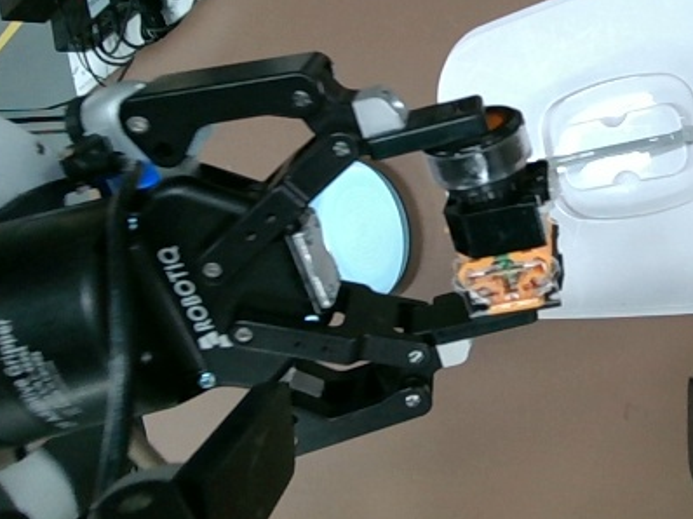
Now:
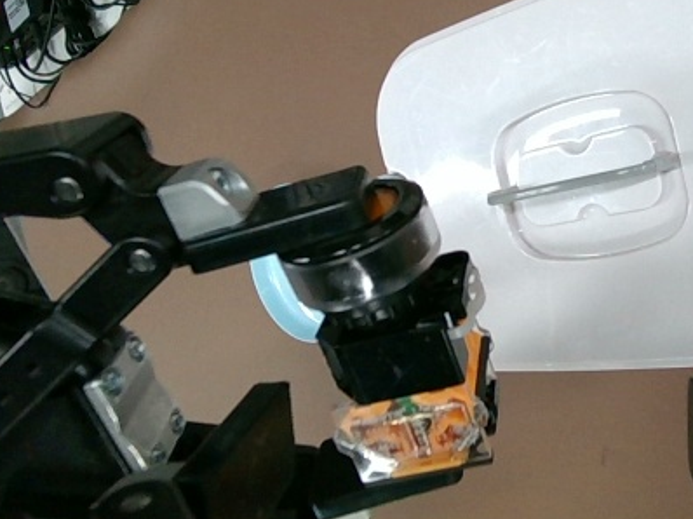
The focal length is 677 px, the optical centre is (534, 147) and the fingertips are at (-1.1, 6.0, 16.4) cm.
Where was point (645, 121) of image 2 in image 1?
[674, 99]
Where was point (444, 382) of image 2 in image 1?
[532, 244]
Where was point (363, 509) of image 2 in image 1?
[467, 338]
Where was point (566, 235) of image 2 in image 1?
[602, 198]
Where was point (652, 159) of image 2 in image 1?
[679, 130]
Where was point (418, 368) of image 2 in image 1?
[516, 232]
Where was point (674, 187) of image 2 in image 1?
out of view
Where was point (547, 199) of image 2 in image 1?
[587, 166]
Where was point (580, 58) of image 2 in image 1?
[620, 44]
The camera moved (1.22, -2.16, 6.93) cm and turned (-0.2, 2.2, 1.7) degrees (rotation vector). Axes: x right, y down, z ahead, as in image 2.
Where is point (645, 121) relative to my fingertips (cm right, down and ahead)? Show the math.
In image 1: (674, 99)
Lens distortion: small
Corrected for the turn = (674, 99) rotated by (0.2, -2.2, -1.7) degrees = (646, 93)
Disparity in y = 93 - 121 = -28 px
Pixels from centre = 93 - 147 = -54 px
Depth = (focal length · move down - pixels from centre · move ahead) / disparity = (677 · (-2.16) - (-54) · 6.93) / (-28) = (-1462.32 - (-374.22)) / (-28) = -1088.1 / (-28) = 38.9 cm
Right of the camera = (x - centre x) · depth / focal length = (645 - 534) · 38.9 / 677 = 6.4 cm
Down from the camera = (y - centre y) · depth / focal length = (121 - 147) · 38.9 / 677 = -1.5 cm
Offset = (right, down, depth) - fingertips = (6.4, -1.5, 38.9) - (-1.1, 6.0, 16.4) = (7.5, -7.5, 22.5) cm
Between the fingers? no
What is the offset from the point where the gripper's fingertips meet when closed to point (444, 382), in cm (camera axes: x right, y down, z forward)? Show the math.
In image 1: (532, 244)
Lens distortion: small
Corrected for the turn = (532, 244) rotated by (0.2, -2.2, -1.7) degrees = (509, 242)
Disparity in y = 242 - 382 = -140 px
Pixels from centre = 242 - 147 = 95 px
Depth = (focal length · move down - pixels from centre · move ahead) / disparity = (677 · (-2.16) - 95 · 6.93) / (-140) = (-1462.32 - 658.35) / (-140) = -2120.67 / (-140) = 15.1 cm
Right of the camera = (x - centre x) · depth / focal length = (444 - 534) · 15.1 / 677 = -2.0 cm
Down from the camera = (y - centre y) · depth / focal length = (382 - 147) · 15.1 / 677 = 5.2 cm
Offset = (right, down, depth) - fingertips = (-2.0, 5.2, 15.1) - (-1.1, 6.0, 16.4) = (-0.9, -0.8, -1.3) cm
Between the fingers? yes
